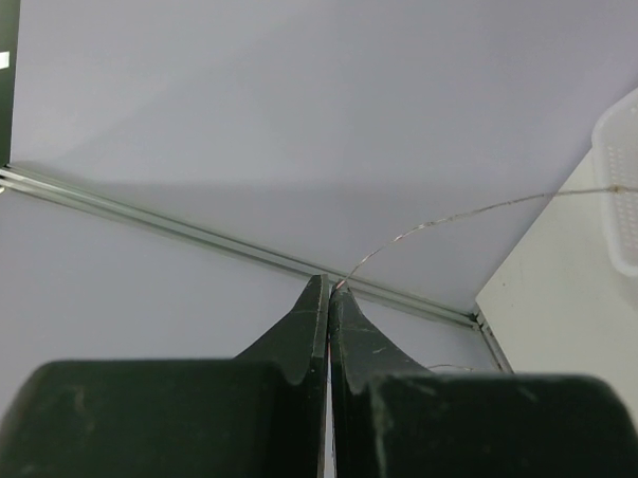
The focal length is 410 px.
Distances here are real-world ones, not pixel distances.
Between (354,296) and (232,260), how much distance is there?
0.260 m

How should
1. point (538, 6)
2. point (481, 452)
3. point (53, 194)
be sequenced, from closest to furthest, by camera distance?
point (481, 452) → point (538, 6) → point (53, 194)

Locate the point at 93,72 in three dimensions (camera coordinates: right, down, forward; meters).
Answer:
(-0.349, -0.258, 0.637)

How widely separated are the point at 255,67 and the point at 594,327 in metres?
0.651

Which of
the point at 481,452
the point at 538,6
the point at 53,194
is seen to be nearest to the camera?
the point at 481,452

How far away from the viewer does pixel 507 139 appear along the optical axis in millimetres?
717

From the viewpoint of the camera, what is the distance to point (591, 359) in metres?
0.594

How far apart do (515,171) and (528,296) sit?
23.1cm

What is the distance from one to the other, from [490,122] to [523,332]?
379 millimetres

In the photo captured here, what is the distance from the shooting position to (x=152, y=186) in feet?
2.428

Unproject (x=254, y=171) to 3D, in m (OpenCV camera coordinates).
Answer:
(-0.114, -0.119, 0.733)

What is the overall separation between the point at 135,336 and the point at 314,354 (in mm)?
565

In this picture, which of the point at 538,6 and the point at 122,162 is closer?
the point at 538,6

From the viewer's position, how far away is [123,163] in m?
0.715

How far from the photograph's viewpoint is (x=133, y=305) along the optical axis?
0.616m

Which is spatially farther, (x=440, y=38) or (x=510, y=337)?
(x=510, y=337)

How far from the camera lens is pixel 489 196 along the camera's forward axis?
0.774 m

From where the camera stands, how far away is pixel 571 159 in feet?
2.424

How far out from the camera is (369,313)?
0.833 m

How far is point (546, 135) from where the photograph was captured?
0.716 meters

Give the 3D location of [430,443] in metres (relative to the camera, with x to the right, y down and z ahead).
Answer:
(0.008, 0.015, 0.030)

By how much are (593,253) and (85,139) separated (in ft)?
2.793

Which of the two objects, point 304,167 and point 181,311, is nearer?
point 181,311
